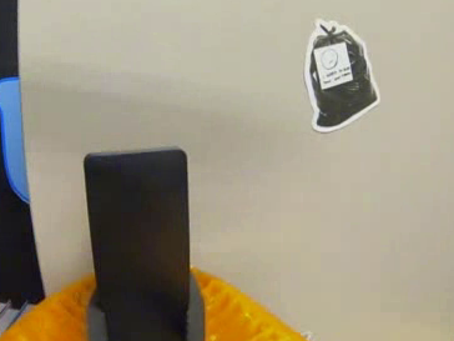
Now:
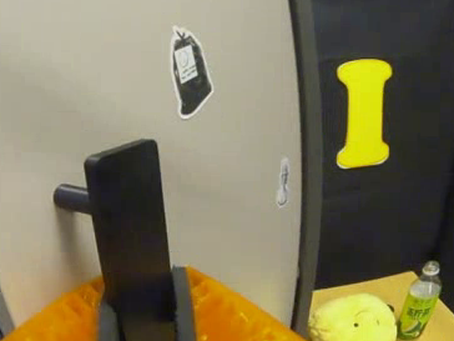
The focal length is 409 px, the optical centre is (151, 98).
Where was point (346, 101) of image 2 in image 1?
hidden
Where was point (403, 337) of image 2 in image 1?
out of view
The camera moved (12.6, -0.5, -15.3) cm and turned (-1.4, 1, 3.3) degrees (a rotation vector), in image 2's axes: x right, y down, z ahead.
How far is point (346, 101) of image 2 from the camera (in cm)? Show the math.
Same point in image 1: hidden, so can't triangulate
Estimated depth ~ 87.0 cm
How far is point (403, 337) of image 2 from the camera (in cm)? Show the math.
Same point in image 1: out of view, so can't triangulate
Estimated depth ~ 45.6 cm
